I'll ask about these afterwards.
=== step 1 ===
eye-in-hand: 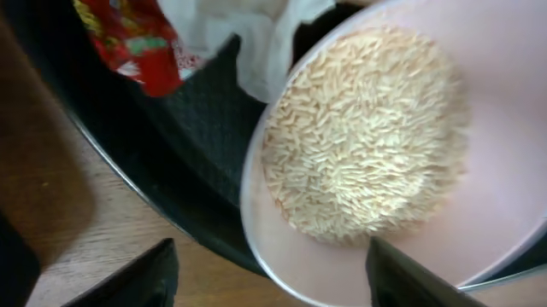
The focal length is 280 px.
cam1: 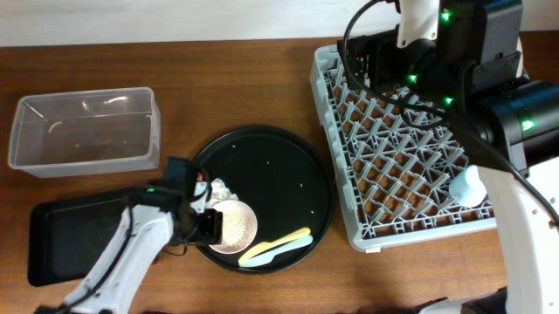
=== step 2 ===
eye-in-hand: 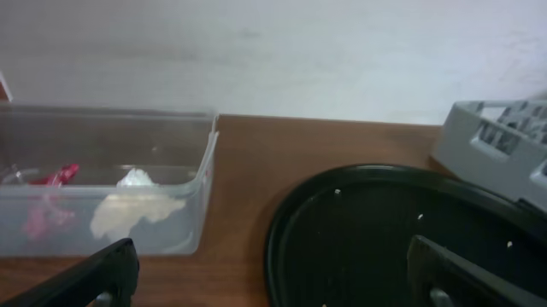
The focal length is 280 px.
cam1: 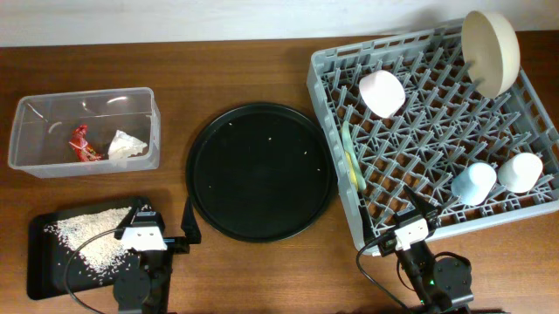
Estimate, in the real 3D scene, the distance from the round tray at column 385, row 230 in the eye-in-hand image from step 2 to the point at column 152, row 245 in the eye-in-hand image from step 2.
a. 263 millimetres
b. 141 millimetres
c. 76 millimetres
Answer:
a
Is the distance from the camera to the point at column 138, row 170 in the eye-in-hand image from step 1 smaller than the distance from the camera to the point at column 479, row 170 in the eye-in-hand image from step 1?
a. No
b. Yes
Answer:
b
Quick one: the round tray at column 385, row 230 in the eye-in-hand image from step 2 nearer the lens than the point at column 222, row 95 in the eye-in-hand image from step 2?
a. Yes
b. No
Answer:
a
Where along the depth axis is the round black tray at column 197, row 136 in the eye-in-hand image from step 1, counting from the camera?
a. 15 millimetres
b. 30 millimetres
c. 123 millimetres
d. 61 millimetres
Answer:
c
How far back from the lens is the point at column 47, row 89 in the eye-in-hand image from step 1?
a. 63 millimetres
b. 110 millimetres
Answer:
b
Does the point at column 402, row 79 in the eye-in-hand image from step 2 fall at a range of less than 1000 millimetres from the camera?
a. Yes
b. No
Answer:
a
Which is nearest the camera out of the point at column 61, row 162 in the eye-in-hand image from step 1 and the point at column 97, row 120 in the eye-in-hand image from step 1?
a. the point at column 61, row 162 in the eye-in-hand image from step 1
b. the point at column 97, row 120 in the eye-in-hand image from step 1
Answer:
b
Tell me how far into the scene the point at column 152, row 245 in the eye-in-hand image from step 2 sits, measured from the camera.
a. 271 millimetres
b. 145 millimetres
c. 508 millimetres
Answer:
a
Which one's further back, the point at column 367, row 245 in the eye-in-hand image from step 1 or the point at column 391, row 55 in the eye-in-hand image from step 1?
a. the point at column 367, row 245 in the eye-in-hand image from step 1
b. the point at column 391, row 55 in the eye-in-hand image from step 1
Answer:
a
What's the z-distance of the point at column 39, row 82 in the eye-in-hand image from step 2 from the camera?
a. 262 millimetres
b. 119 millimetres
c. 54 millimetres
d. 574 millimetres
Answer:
d
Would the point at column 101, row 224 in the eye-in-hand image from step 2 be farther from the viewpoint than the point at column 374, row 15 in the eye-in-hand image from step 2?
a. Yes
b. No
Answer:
b
